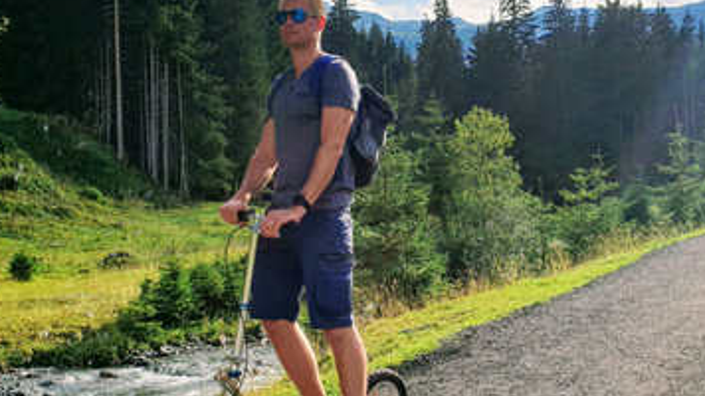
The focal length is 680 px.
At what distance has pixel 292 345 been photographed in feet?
14.2

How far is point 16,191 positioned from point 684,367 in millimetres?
28222

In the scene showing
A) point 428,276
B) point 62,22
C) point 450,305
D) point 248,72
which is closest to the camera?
point 450,305

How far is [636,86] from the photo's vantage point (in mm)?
77826

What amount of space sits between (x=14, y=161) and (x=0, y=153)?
72 cm

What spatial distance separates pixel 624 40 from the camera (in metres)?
79.6

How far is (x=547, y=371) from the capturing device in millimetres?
6753

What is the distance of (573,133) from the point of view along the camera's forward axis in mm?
76373

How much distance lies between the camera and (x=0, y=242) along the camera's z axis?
24.4 metres

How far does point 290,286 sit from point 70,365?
444 inches

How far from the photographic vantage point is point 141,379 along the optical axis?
41.8 feet

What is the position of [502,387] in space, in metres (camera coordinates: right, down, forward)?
(1.38, 1.75, 6.32)

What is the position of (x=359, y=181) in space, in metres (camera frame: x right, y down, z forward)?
(0.04, -0.11, 4.33)

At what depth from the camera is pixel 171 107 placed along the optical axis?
146 feet

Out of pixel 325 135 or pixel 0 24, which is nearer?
pixel 325 135

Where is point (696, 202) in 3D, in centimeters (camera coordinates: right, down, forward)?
(1531, 22, 3075)

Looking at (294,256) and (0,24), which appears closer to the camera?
(294,256)

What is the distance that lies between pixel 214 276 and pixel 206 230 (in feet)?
48.1

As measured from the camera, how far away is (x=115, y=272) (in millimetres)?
21570

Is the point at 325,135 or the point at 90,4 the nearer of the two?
the point at 325,135

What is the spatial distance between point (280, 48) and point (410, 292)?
155 ft

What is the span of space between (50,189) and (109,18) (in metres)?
13.1

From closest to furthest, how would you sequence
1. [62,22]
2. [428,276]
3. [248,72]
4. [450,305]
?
[450,305] → [428,276] → [62,22] → [248,72]
